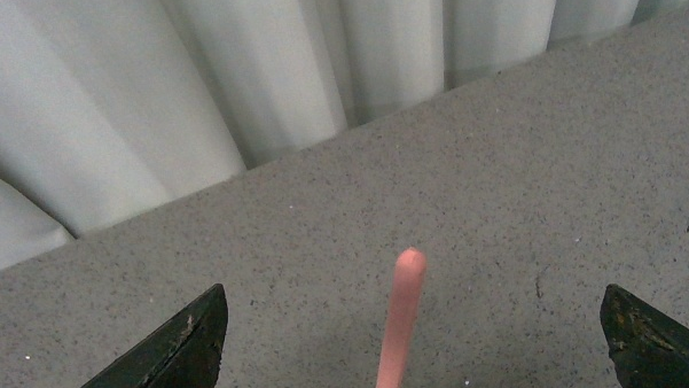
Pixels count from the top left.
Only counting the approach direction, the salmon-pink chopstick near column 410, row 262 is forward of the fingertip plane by 20 mm.
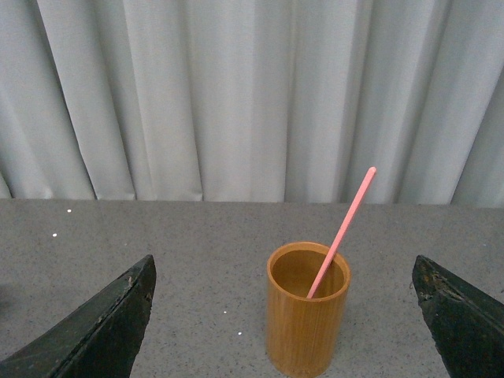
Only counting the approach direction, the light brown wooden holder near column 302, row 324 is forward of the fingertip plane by 118 mm.
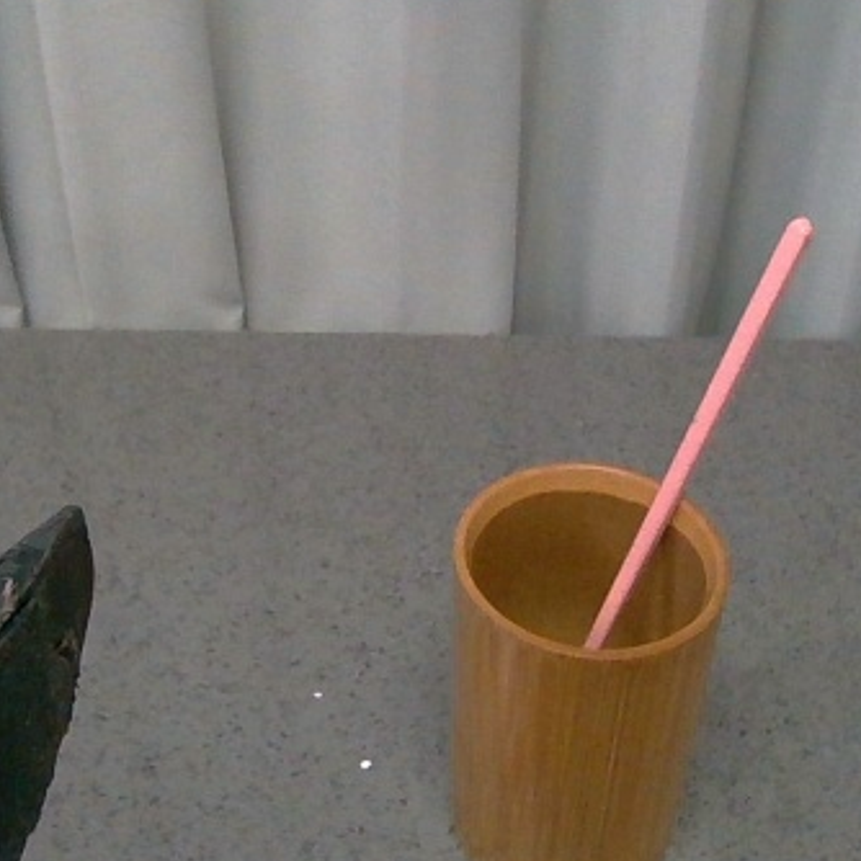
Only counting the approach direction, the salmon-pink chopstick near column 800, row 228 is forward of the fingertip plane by 204 mm.
